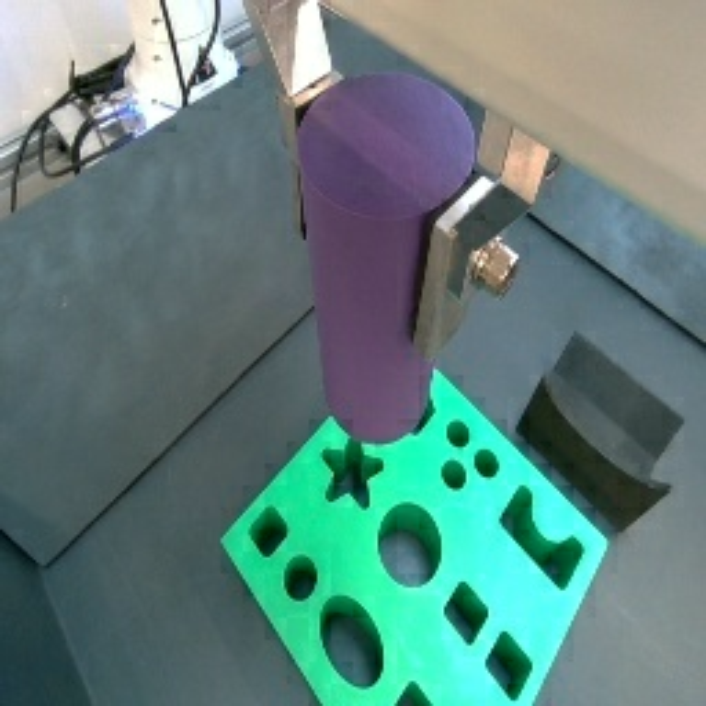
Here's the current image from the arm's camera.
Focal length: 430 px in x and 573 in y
Which of these two is further from the camera: the surface at 677,508, the tall matte purple cylinder seen at 376,321? Answer in JSON.

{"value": "surface at 677,508"}

In this picture, how far from the camera is the surface at 268,387, in millimeters? No need to be exact. Answer in JSON.

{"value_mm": 479}

Length of the straight line joining the tall matte purple cylinder seen at 376,321 and the surface at 268,387, in millimeters? No need to be exact. Answer in JSON.

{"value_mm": 361}

If you measured straight from the surface at 299,500 to the green block seen at 525,621 with a ruler, what would you get, in millimeters? No need to be exact. Answer in JSON.

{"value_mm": 191}

